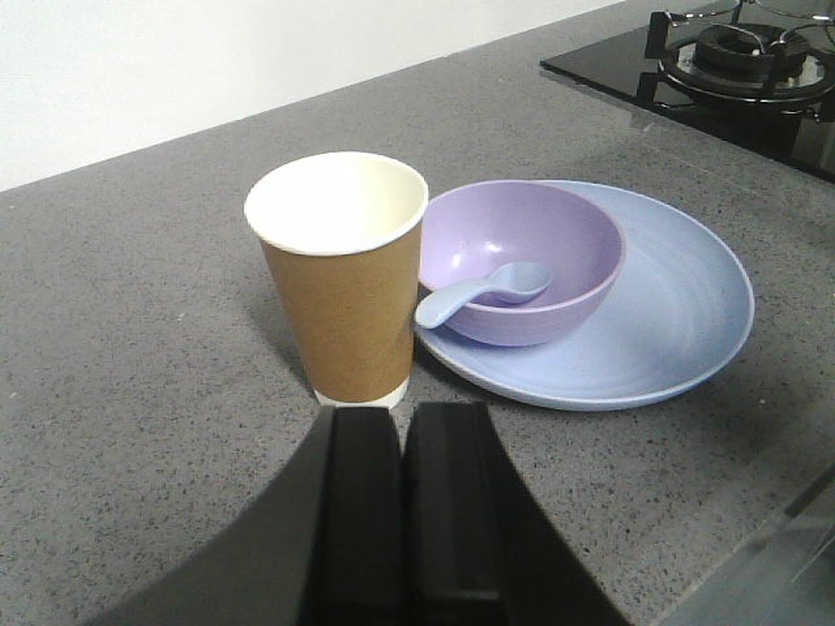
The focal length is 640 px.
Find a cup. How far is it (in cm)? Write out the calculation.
Pixel: (334, 218)
Opposite edges: (317, 399), (340, 152)
Apparent size = sqrt((340 - 317)^2 + (399 - 152)^2) = 248 px
Real size ≈ 14.1 cm
Distance = focal length * real size / apparent size = 640 * 14.1 / 248 = 36.4 cm
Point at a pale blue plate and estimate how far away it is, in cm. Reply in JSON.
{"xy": [673, 320], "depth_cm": 41.3}
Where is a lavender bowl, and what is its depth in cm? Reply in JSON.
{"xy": [488, 224], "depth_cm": 45.0}
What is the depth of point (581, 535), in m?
0.312
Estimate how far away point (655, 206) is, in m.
0.471
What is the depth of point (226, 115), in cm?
68.2
